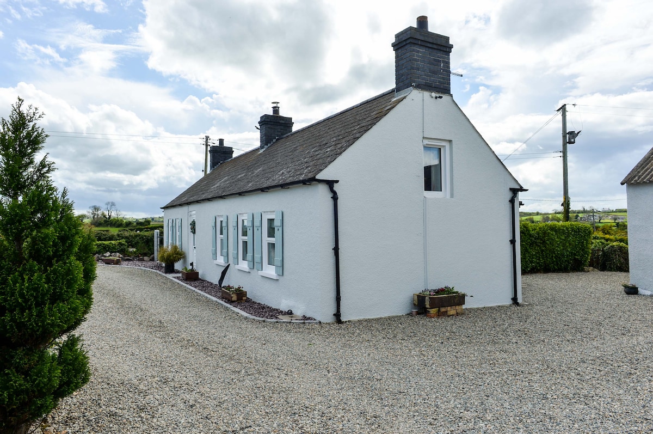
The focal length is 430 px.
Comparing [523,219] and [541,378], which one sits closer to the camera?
[541,378]

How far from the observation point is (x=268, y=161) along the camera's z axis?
14195 mm

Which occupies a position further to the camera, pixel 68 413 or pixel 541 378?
pixel 541 378

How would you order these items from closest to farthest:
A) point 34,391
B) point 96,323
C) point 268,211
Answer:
point 34,391, point 96,323, point 268,211

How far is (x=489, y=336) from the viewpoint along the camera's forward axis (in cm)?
788

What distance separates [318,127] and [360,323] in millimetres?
7198

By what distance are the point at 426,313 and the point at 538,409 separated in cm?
481

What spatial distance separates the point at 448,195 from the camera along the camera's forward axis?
34.3 feet

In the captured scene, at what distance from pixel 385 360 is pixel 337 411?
1.96 m

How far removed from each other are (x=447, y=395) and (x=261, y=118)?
13986 mm

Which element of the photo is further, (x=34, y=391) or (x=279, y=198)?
(x=279, y=198)

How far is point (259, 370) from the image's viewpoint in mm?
5961

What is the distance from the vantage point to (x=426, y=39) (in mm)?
10094

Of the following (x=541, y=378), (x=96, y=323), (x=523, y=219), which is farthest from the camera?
(x=523, y=219)

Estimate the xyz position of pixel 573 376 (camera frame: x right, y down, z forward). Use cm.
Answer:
(329, 213, 571)

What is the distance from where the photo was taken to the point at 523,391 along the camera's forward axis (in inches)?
204

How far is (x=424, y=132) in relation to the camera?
10031 millimetres

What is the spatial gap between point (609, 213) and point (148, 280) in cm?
3784

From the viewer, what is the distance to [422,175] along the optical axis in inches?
392

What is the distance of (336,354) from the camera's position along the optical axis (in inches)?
265

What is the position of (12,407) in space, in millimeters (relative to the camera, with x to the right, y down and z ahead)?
(-2554, 1544, 3477)

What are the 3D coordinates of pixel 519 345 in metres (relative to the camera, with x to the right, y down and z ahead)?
(3.28, 2.18, 7.28)

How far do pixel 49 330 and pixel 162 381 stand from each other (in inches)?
86.6
